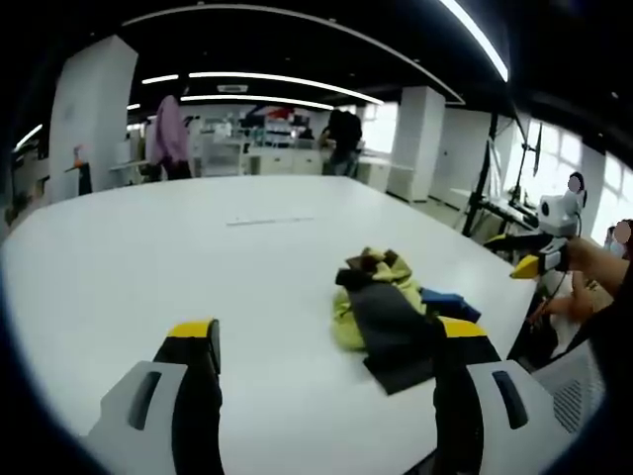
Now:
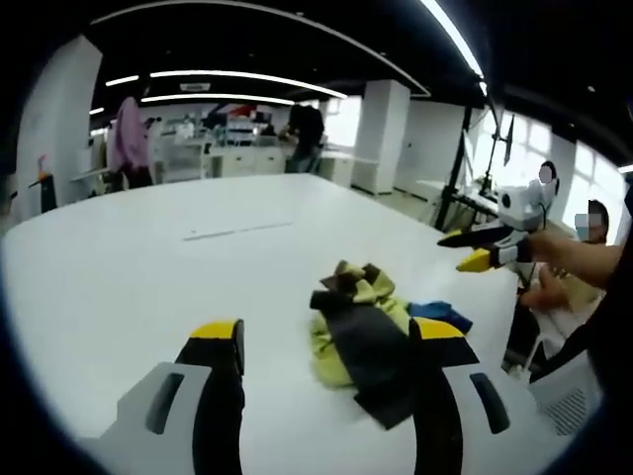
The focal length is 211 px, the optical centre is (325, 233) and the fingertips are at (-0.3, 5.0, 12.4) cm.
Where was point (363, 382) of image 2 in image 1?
[374, 349]
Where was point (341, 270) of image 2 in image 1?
[365, 254]
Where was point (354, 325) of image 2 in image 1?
[372, 298]
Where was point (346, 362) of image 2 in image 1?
[362, 330]
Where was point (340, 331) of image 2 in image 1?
[359, 303]
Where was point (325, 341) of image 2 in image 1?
[345, 308]
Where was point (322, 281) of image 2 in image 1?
[347, 261]
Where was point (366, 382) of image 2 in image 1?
[377, 350]
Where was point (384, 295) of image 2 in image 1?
[400, 277]
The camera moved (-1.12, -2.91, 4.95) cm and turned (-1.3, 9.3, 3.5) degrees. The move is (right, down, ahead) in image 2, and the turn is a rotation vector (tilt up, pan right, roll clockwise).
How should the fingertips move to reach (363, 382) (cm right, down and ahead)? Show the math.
Match in image 1: (374, 349)
Lens distortion: too large to triangulate
Depth ~ 16.3 cm
Right of the camera ~ 3.7 cm
Down from the camera ~ 14.3 cm
From the fingertips = (right, down, depth) - fingertips = (3.7, 14.3, 16.3) - (-0.3, 5.0, 12.4) = (4.0, 9.3, 3.9) cm
Between the fingers? no
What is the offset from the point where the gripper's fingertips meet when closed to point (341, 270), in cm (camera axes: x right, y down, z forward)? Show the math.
Match in image 1: (365, 254)
Lens distortion: small
Corrected for the turn = (365, 254) rotated by (1.3, -9.3, -3.5) degrees = (331, 247)
Disparity in y = 247 - 270 = -23 px
Pixels from centre = 247 - 233 = 14 px
Depth = (focal length * move down - pixels from centre * move ahead) / disparity = (211 * (-2.91) - 14 * 4.95) / (-23) = (-614.01 - 69.3) / (-23) = -683.31 / (-23) = 29.7 cm
Right of the camera ~ 2.4 cm
Down from the camera ~ 5.3 cm
From the fingertips = (right, down, depth) - fingertips = (2.4, 5.3, 29.7) - (-0.3, 5.0, 12.4) = (2.7, 0.3, 17.3) cm
Between the fingers? no
